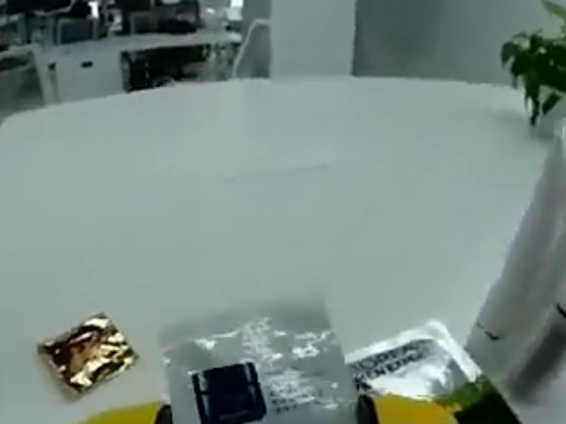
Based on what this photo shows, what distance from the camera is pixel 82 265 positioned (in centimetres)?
33.3

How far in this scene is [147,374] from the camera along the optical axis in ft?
0.781

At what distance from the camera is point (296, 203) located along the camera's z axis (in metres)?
0.448

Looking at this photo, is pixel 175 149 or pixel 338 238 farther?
pixel 175 149

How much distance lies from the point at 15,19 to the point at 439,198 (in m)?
5.167

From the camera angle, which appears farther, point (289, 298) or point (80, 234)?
point (80, 234)

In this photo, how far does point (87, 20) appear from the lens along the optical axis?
3248 mm

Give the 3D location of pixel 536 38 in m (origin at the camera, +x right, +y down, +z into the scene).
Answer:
(0.644, -0.434, 0.738)

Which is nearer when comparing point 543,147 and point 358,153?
point 358,153

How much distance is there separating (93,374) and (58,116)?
0.748 m

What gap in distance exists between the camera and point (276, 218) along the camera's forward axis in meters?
0.419

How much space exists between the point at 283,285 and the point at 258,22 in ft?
5.490

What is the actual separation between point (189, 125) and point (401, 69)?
119.70 inches

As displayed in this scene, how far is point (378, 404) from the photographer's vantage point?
0.311ft

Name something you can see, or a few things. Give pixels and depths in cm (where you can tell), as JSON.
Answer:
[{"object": "white tabletop", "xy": [263, 187], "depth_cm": 48.0}, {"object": "gold foil sachet", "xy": [84, 352], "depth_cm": 24.5}, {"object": "clear sachet", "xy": [258, 390]}, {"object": "bottles", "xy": [556, 287], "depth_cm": 20.4}]

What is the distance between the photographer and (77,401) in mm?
210

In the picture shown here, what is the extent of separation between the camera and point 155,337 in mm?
268

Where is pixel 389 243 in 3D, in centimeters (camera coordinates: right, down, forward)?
(11.0, 3.2, 38.6)
